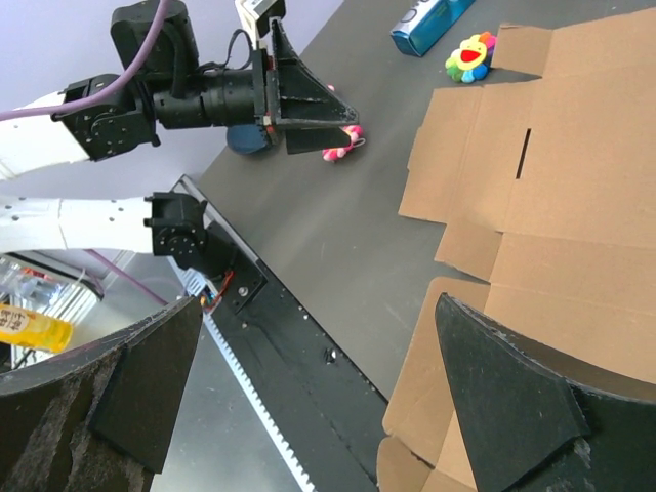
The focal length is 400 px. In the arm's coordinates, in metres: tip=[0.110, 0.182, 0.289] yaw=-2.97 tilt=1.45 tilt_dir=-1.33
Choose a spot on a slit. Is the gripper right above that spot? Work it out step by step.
Slit: pixel (527, 137)
Where the gripper would land: (489, 414)
Error right in the picture ≈ 0.102 m
Error up in the picture ≈ 0.272 m
Picture right, in the arm's axes = (cos(yaw), sin(yaw)) = (cos(-2.97), sin(-2.97)) = (-0.985, -0.171)
Picture up, in the arm's axes = (-sin(yaw), cos(yaw)) = (0.171, -0.985)
Move = error right × picture right + error up × picture up = 0.102 × (-0.985, -0.171) + 0.272 × (0.171, -0.985) = (-0.054, -0.285) m
New position = tip + move = (0.110, 0.182) + (-0.054, -0.285) = (0.056, -0.103) m
Length of the move = √((-0.054)² + (-0.285)²) = 0.290 m
Lined up (within 0.02 m)? 0.290 ≥ 0.02, so no
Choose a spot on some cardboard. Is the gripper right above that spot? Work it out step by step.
Cardboard: pixel (536, 169)
Where the gripper would land: (489, 414)
Error right in the picture ≈ 0.100 m
Error up in the picture ≈ 0.229 m
Picture right, in the arm's axes = (cos(yaw), sin(yaw)) = (cos(-2.97), sin(-2.97)) = (-0.985, -0.171)
Picture up, in the arm's axes = (-sin(yaw), cos(yaw)) = (0.171, -0.985)
Move = error right × picture right + error up × picture up = 0.100 × (-0.985, -0.171) + 0.229 × (0.171, -0.985) = (-0.059, -0.243) m
New position = tip + move = (0.110, 0.182) + (-0.059, -0.243) = (0.051, -0.061) m
Length of the move = √((-0.059)² + (-0.243)²) = 0.250 m
Lined up (within 0.02 m)? 0.250 ≥ 0.02, so no
